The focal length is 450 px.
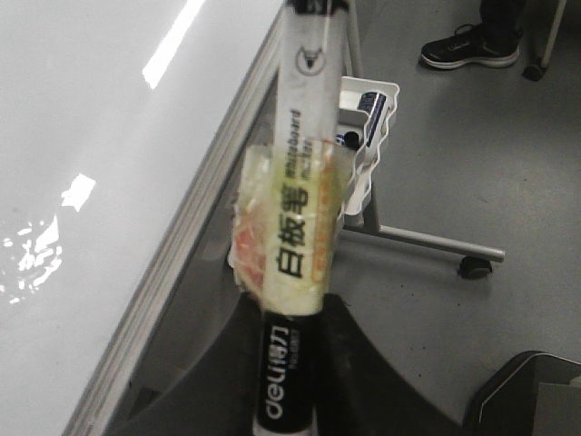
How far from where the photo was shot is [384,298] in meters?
1.117

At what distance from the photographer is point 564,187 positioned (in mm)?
1168

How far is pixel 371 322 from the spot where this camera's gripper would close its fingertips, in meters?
1.033

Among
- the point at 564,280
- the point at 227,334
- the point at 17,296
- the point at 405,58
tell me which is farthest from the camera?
the point at 405,58

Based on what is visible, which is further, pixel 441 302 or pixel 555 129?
pixel 555 129

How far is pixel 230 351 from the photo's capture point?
0.084 meters

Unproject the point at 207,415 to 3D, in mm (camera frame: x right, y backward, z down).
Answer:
(-12, -64, 31)

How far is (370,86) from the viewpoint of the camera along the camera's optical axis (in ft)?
1.923

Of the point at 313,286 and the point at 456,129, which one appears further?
the point at 456,129

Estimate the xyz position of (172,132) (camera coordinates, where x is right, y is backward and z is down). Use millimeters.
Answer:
(-69, -260, -39)

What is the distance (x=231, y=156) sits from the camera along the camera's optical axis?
10.93 inches

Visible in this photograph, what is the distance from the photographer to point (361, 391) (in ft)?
0.240

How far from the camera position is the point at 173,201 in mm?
254

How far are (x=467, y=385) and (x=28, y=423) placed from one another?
38.83 inches

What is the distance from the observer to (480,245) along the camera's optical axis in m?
1.090

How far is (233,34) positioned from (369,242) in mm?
953

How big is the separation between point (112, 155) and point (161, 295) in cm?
7.9

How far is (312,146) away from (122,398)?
0.187 metres

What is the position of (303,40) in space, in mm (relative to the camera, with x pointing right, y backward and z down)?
(2, -89, -32)

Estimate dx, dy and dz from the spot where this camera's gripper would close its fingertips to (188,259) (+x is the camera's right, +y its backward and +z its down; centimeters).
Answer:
(-5.7, -13.3, 0.0)

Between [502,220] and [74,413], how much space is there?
3.747 ft

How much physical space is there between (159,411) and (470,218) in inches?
47.52

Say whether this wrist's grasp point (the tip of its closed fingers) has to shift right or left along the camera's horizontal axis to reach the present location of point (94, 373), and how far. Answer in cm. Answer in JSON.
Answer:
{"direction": "left", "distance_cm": 9.4}

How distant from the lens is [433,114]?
4.434 ft

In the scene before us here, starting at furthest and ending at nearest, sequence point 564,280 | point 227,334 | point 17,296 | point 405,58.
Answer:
point 405,58, point 564,280, point 17,296, point 227,334

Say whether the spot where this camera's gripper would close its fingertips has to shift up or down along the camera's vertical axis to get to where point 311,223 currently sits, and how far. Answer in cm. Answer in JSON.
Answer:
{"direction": "up", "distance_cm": 2.8}

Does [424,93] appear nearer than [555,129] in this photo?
No
